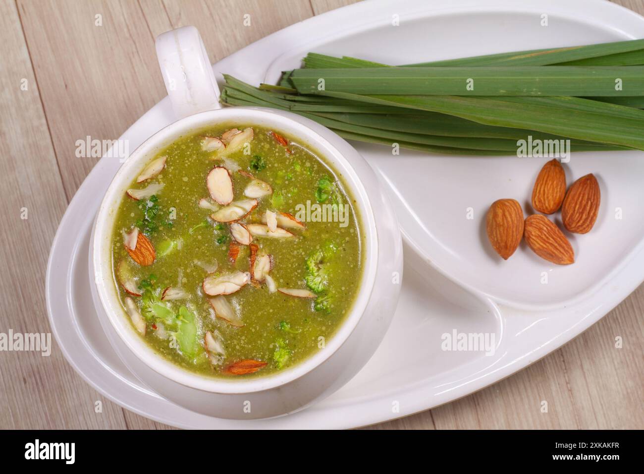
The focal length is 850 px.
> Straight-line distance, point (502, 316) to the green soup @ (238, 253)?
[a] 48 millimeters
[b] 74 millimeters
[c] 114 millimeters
[c] 114 millimeters
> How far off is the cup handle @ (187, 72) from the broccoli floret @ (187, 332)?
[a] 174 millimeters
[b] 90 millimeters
[b] 90 millimeters
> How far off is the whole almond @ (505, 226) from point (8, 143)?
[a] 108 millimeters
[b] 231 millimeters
[b] 231 millimeters
